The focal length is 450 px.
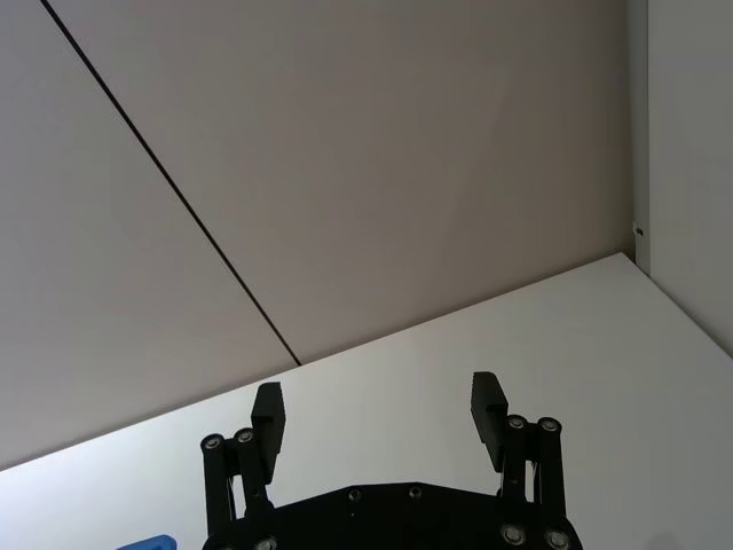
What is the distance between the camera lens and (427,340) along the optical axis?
1.781 ft

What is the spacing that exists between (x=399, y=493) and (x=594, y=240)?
49.6 cm

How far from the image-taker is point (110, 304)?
519mm

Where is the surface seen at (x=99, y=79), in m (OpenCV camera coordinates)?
(-0.226, -0.168, 0.383)

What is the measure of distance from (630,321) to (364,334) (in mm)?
299

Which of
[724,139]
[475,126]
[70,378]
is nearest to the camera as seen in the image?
[724,139]

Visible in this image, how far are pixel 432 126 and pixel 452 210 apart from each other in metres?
0.095

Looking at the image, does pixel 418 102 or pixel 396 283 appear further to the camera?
pixel 396 283

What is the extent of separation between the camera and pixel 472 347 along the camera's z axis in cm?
51.1

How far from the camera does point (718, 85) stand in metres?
0.304

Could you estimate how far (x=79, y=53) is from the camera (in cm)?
37.0

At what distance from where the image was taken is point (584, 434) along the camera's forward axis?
1.295 ft

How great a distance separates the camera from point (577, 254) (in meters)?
0.533

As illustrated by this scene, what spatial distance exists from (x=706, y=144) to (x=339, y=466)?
0.426m

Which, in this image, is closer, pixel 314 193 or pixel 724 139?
pixel 724 139

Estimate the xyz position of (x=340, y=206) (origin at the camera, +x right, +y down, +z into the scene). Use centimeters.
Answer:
(-2.4, -7.2, 47.2)

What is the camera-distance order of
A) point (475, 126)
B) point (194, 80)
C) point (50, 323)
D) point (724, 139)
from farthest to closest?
point (50, 323) > point (475, 126) > point (194, 80) > point (724, 139)

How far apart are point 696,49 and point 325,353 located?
475 millimetres

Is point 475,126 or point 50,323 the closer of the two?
point 475,126

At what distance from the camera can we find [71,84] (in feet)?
1.256

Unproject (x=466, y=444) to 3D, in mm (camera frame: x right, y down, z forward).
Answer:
(98, 161, 428)

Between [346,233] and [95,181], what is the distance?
25.2 centimetres

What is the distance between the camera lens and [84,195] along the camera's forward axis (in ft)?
1.448
